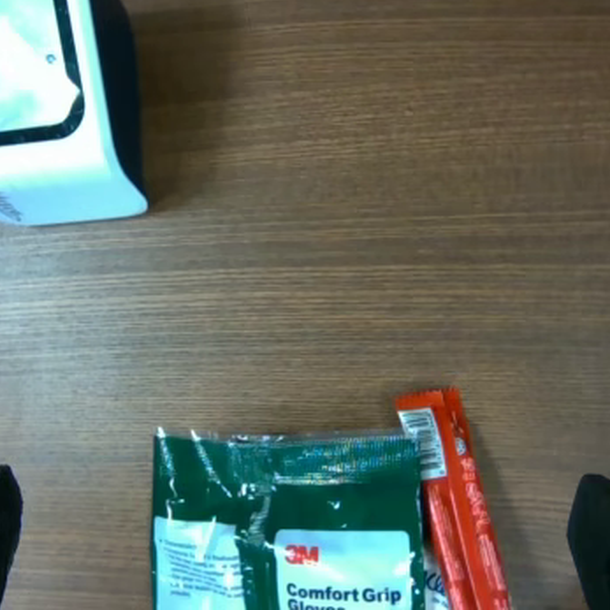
### How far must I push the gripper forward so the fingertips line up with the pack at (287, 512)?
Options: 3 in | 15 in | 8 in | 5 in
5 in

### The pack at (287, 512): how far above or below the gripper axis, as the wrist camera sees it?
Options: 5 in up | 5 in down
5 in down

### Give the along-axis distance from the fingertip plane to the thin red crinkled plastic packet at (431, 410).
Options: 48 in | 24 in | 12 in | 6 in
6 in

### You're trying to reach the thin red crinkled plastic packet. Move left or right?
Options: right | left
right

